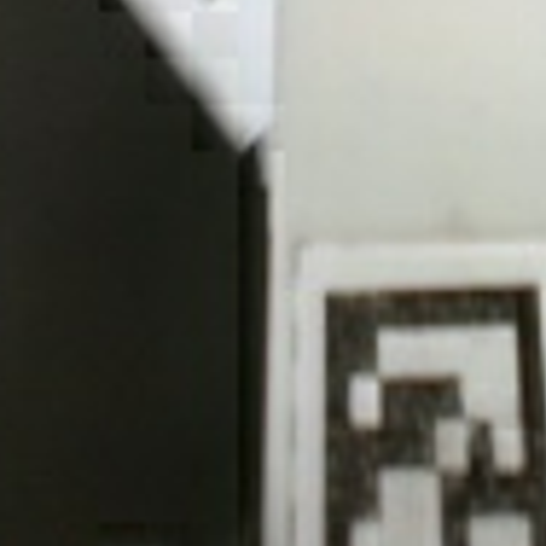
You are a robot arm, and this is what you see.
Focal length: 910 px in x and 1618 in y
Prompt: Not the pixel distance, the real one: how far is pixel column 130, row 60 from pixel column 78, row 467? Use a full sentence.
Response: The actual distance between pixel column 130, row 60 and pixel column 78, row 467 is close to 52 mm.

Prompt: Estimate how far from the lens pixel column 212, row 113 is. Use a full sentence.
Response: In camera coordinates, pixel column 212, row 113 has a depth of 201 mm.

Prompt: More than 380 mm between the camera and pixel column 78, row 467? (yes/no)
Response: no

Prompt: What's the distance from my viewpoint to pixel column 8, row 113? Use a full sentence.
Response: In this image, the depth of pixel column 8, row 113 is roughly 202 mm.

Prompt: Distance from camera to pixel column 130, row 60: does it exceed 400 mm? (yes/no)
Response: no

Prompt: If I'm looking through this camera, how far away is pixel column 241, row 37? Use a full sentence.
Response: The z-distance from the camera to pixel column 241, row 37 is 205 mm.

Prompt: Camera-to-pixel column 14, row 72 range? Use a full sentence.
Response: Measured from the camera, pixel column 14, row 72 is 205 mm away.

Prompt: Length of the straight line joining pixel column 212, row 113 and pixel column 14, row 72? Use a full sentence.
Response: Taking depth into account, pixel column 212, row 113 and pixel column 14, row 72 are 42 mm apart.

